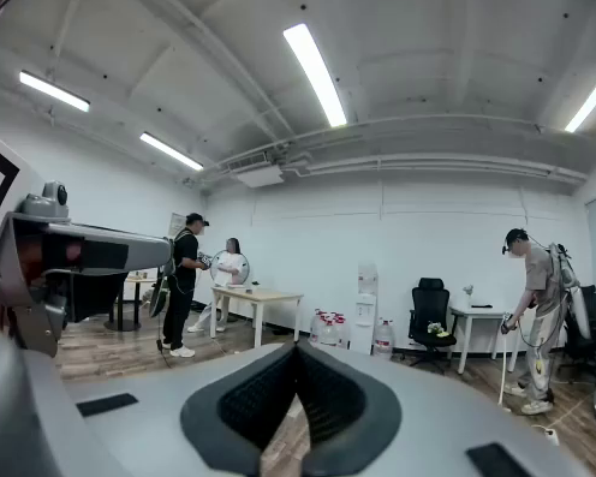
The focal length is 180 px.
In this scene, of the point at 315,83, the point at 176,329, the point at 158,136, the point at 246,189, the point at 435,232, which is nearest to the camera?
the point at 315,83

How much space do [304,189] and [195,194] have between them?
2.927m

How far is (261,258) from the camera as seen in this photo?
3467 mm

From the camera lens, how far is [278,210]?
11.692 ft

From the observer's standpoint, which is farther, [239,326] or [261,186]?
[261,186]

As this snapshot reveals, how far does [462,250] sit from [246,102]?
361.6 cm

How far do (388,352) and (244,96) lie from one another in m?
3.911

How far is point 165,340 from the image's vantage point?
1.634m

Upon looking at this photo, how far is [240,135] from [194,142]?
0.973m

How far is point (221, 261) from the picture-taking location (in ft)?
8.926

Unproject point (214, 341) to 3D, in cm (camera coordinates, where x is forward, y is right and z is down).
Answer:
(212.0, -114.4, 138.5)

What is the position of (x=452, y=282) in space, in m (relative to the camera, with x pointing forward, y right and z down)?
(2.025, 2.158, 0.588)

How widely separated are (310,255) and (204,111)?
114.48 inches

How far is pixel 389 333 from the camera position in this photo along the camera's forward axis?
207.2 cm

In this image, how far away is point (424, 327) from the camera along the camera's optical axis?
6.227 ft

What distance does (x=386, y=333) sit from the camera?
2.078 metres

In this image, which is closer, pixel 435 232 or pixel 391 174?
pixel 435 232

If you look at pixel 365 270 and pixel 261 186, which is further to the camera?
pixel 261 186

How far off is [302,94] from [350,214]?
6.424ft

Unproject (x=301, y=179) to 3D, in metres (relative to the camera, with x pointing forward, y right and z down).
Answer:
(3.521, 0.057, -1.165)

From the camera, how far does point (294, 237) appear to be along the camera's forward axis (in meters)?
3.257

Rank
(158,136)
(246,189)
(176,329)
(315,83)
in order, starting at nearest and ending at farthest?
(315,83)
(176,329)
(158,136)
(246,189)

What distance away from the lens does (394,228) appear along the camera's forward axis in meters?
2.566
